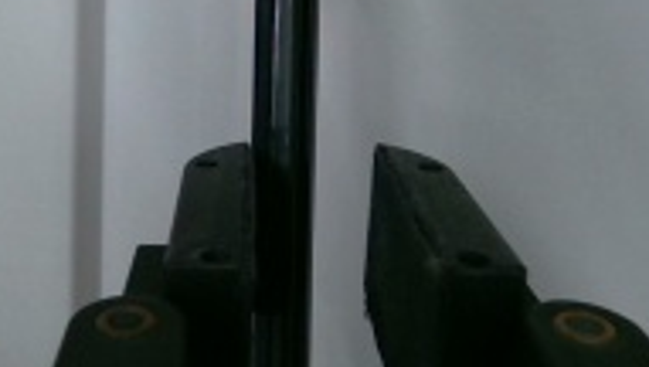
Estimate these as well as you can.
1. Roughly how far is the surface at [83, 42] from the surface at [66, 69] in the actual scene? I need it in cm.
0.7 cm
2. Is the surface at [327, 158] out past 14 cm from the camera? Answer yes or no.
Yes
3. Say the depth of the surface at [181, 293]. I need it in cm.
7.5 cm
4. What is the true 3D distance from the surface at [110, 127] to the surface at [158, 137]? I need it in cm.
1.1 cm
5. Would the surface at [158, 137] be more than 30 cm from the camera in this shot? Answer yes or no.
No
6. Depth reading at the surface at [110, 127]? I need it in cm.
16.8 cm
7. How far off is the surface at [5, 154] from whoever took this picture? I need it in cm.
16.5 cm
